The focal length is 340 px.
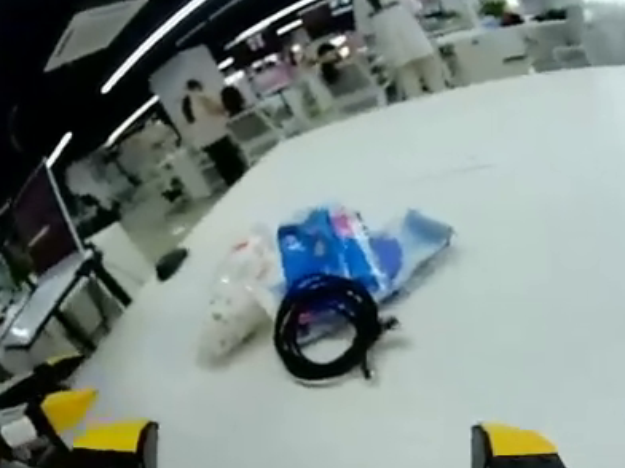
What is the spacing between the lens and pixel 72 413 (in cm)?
19.1

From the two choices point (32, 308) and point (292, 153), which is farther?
point (292, 153)

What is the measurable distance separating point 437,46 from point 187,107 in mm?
2438

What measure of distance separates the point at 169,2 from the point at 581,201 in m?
4.511

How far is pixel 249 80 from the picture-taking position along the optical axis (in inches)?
137.23

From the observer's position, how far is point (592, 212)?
293mm

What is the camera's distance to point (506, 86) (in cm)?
78.8

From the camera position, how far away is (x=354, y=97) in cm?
263.2

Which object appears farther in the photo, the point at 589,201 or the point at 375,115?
the point at 375,115

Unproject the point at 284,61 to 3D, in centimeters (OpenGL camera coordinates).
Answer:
(-29.2, 189.0, -332.0)

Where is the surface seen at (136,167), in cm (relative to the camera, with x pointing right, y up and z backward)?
(-278.5, 111.2, -479.3)

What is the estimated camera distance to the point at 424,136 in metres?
0.697

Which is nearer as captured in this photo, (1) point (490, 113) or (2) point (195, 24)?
(1) point (490, 113)

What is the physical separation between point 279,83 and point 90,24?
2117 mm

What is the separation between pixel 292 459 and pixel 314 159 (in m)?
0.761

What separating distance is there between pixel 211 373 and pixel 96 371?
322 millimetres

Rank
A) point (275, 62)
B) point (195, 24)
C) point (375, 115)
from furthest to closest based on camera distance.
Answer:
point (195, 24) → point (275, 62) → point (375, 115)

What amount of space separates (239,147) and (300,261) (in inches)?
113.04

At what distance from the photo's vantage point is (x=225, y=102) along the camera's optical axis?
2.705 meters

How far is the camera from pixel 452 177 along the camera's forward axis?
49.6cm

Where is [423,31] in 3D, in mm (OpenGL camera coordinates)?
(874, 1639, -2234)

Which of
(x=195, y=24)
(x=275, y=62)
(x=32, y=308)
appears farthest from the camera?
(x=195, y=24)

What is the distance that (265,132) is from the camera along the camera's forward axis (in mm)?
2824
